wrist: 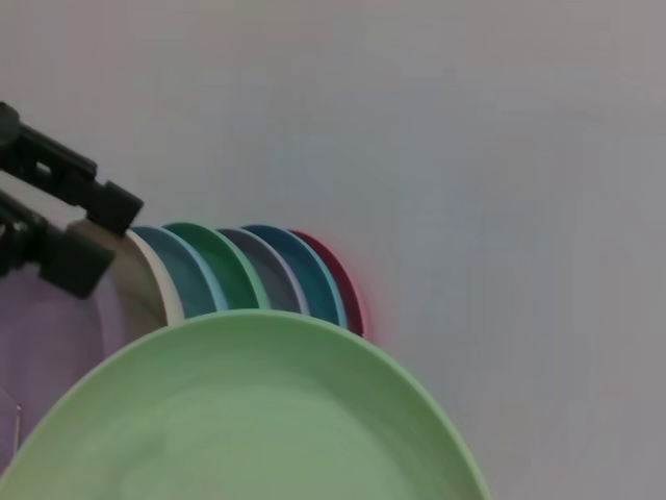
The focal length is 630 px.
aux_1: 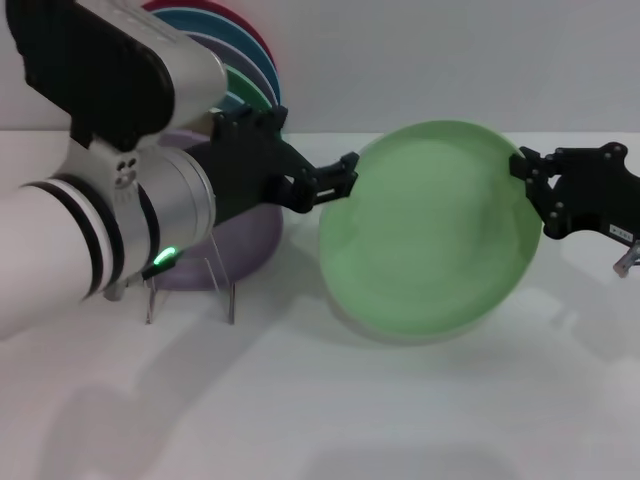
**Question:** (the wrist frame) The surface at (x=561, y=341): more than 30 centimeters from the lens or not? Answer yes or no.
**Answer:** Yes

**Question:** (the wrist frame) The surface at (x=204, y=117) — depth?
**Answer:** Maybe 58.7 centimeters.

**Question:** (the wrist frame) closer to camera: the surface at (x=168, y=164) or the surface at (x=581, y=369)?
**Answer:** The surface at (x=581, y=369), by the look of it.

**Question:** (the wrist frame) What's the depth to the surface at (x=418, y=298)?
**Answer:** Roughly 48.3 centimeters from the viewpoint.

